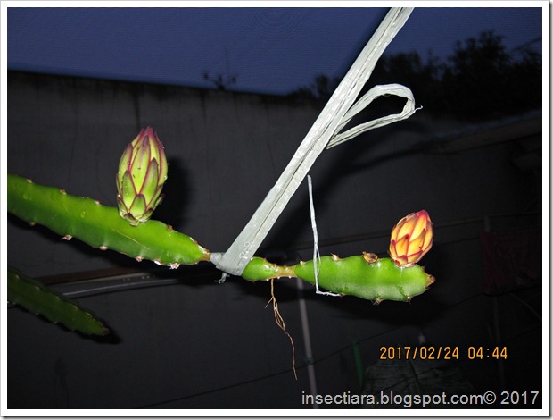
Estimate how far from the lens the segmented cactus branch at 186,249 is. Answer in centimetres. The z-distance from the camera to the segmented cactus branch at 186,249 is 46.2 centimetres.
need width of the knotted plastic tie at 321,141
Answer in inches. The knotted plastic tie at 321,141 is approximately 0.6 inches in width.
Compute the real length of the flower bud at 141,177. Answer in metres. The real-world length of the flower bud at 141,177 comes to approximately 0.069 metres.
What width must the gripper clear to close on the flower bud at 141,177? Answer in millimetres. Edge to edge, the flower bud at 141,177 spans 33 millimetres.
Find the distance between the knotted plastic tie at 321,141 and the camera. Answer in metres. In this image, the depth of the knotted plastic tie at 321,141 is roughly 0.393 metres.
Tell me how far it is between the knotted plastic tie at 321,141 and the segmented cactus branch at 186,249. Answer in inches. The straight-line distance between the knotted plastic tie at 321,141 and the segmented cactus branch at 186,249 is 5.5 inches.
